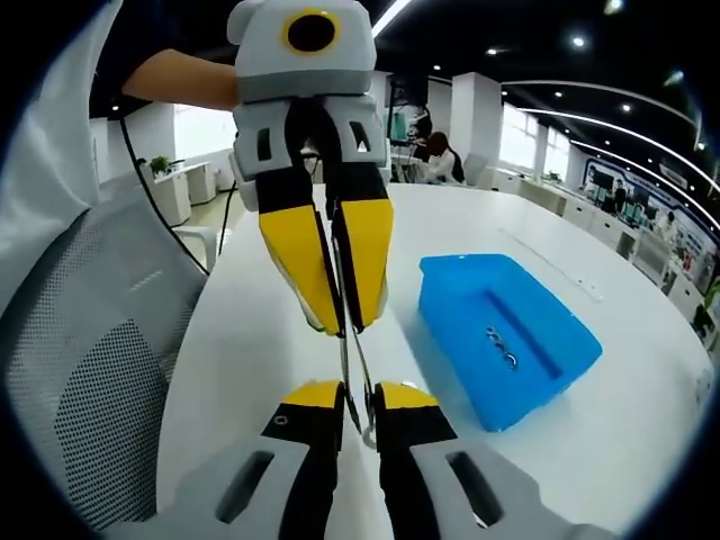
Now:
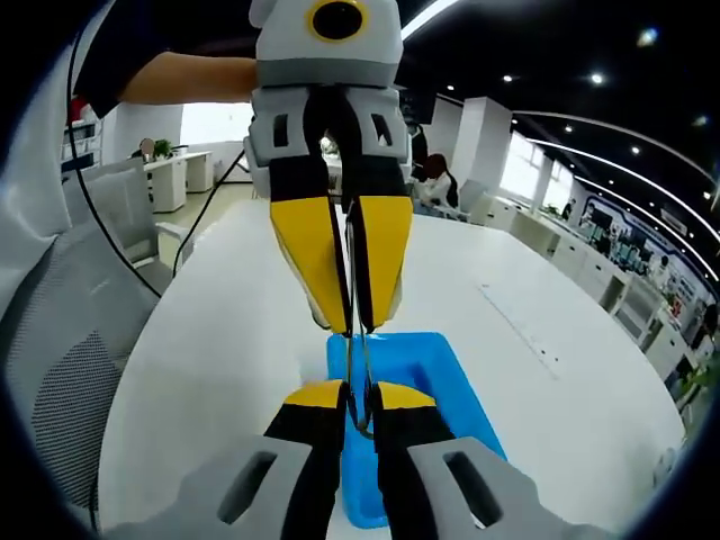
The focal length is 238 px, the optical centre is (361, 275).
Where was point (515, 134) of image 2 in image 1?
[507, 105]
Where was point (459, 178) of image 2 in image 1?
[461, 153]
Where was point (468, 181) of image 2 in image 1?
[470, 156]
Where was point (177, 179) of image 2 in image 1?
[179, 193]
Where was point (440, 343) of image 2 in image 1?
[508, 264]
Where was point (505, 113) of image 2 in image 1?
[494, 85]
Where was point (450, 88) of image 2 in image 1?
[437, 68]
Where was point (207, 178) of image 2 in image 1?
[209, 188]
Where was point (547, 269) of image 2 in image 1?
[563, 223]
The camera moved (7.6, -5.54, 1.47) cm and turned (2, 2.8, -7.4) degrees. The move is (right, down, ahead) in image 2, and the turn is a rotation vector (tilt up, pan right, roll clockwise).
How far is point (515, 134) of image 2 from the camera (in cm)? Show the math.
In image 1: (507, 105)
Lens distortion: too large to triangulate
Depth ≈ 376.5 cm
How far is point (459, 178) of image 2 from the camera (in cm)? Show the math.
In image 1: (461, 153)
Lens distortion: too large to triangulate
Depth ≈ 381.1 cm
